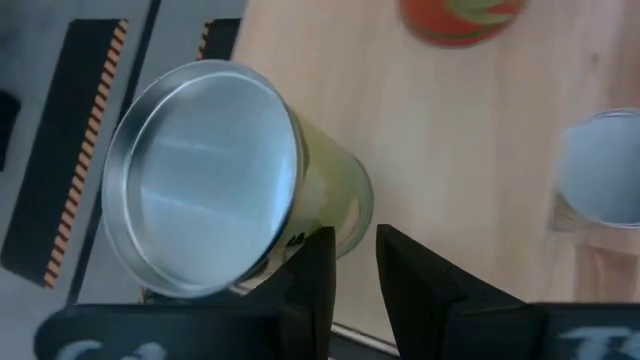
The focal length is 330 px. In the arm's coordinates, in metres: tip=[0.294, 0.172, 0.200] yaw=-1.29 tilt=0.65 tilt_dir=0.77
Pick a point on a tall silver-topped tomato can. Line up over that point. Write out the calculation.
Tall silver-topped tomato can: at (230, 178)
Going straight down, the gripper lands at: (384, 245)
Gap right in the picture ~ -0.029 m
Gap up in the picture ~ 0.017 m
Picture right, in the arm's axes = (cos(yaw), sin(yaw)) = (cos(-1.29), sin(-1.29)) = (0.277, -0.961)
Picture up, in the arm's axes = (-sin(yaw), cos(yaw)) = (0.961, 0.277)
Move = gap right * picture right + gap up * picture up = -0.029 * (0.277, -0.961) + 0.017 * (0.961, 0.277) = (0.008, 0.033) m
Goal = tip + move = (0.294, 0.172) + (0.008, 0.033) = (0.302, 0.205) m
Length of the move = sqrt(0.008**2 + 0.033**2) = 0.034 m
Lined up before the move (within 0.02 m)? 0.034 >= 0.02, so no
